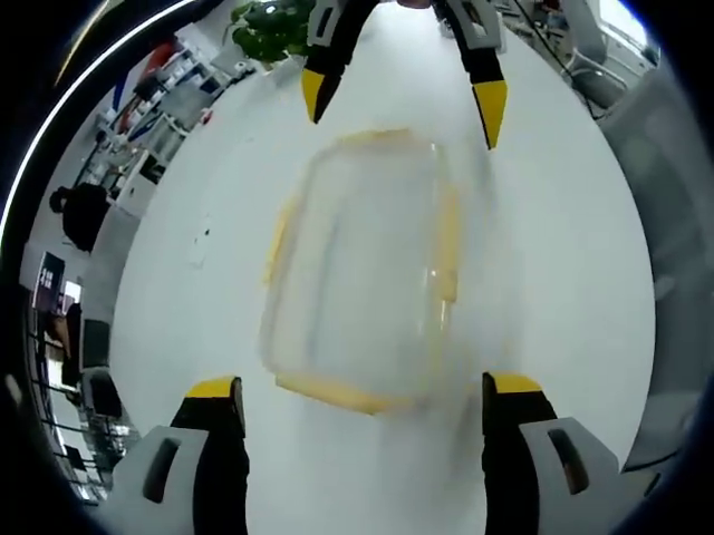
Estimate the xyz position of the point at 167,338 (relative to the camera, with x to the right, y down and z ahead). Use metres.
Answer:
(-0.318, 0.114, 0.276)

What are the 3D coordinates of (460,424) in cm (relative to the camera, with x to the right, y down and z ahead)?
(7.2, 11.6, 13.8)

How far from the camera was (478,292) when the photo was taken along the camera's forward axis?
167 millimetres

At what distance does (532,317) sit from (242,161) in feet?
1.51

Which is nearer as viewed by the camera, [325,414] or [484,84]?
[484,84]

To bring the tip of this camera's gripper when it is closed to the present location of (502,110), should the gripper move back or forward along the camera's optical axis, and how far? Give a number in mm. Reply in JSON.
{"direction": "back", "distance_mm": 21}

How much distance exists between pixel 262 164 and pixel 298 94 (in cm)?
21.6

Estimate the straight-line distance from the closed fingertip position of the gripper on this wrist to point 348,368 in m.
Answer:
0.06

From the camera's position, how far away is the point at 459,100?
24.1 cm

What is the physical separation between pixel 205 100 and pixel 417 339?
241.5 cm

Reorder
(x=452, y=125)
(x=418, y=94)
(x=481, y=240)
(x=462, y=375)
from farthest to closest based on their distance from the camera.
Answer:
1. (x=418, y=94)
2. (x=452, y=125)
3. (x=481, y=240)
4. (x=462, y=375)

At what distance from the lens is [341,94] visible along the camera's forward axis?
327mm

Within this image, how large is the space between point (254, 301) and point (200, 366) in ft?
0.43

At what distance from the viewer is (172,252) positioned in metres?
0.35

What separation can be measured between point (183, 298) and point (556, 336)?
1.486 feet

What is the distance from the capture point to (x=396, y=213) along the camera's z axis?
8.38 inches

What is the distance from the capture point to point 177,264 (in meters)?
0.32

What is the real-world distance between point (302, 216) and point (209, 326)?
0.18 metres

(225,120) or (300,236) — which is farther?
(225,120)

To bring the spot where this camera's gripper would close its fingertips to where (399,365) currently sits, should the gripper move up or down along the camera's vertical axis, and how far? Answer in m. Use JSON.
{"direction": "down", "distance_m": 0.023}

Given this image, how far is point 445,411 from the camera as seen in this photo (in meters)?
0.14

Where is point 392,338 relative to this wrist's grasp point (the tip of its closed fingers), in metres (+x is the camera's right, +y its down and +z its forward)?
(0.025, 0.004, 0.054)

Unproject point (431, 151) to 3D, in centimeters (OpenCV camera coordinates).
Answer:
(7.3, -12.6, 22.5)

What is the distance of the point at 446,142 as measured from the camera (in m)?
0.22

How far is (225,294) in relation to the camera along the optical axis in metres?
0.25

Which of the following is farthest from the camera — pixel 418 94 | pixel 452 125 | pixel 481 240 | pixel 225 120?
pixel 225 120

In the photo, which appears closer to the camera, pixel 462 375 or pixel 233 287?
pixel 462 375
